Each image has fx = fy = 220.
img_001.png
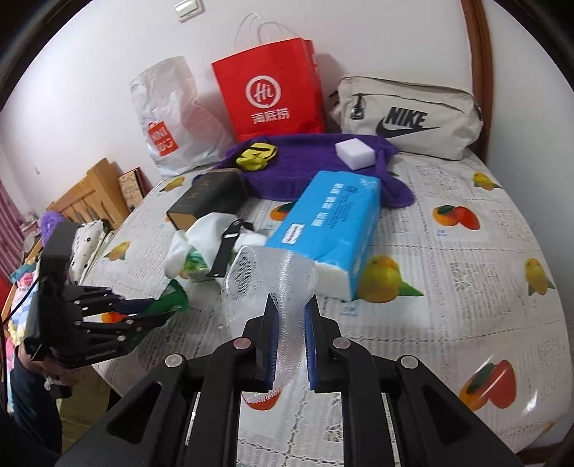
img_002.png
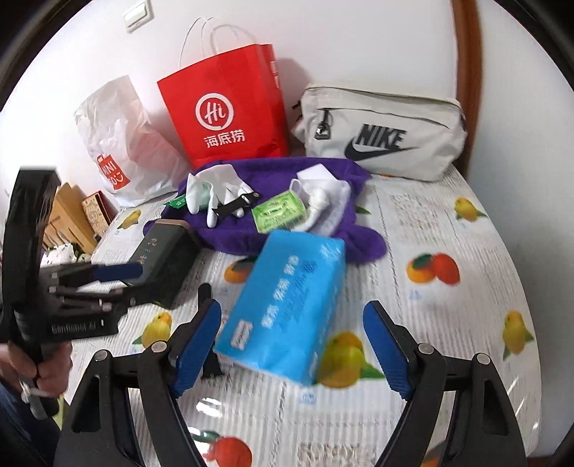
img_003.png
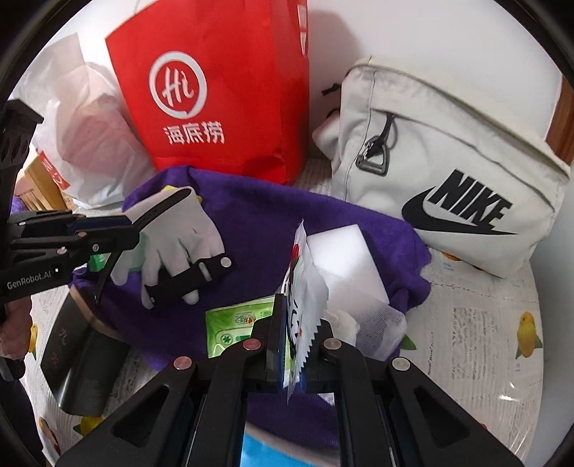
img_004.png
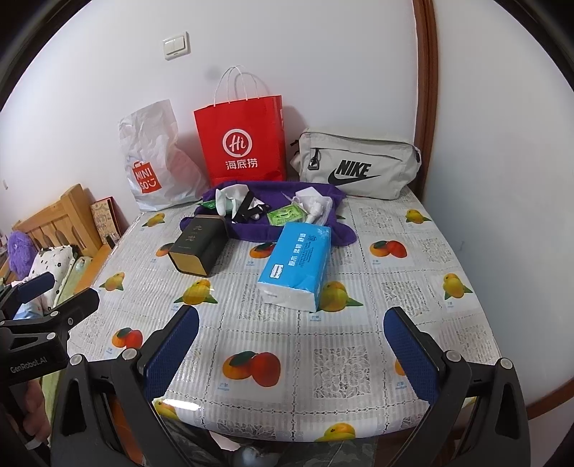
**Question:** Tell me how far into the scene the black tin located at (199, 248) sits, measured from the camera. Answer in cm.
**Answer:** 37.8

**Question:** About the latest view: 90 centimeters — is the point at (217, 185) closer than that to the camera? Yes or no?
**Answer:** Yes.

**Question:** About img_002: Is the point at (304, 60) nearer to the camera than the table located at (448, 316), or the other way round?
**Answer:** table located at (448, 316)

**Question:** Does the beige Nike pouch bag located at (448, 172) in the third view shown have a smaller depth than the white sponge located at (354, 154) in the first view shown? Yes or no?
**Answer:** Yes.

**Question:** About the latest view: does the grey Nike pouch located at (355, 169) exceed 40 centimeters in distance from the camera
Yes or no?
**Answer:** Yes.

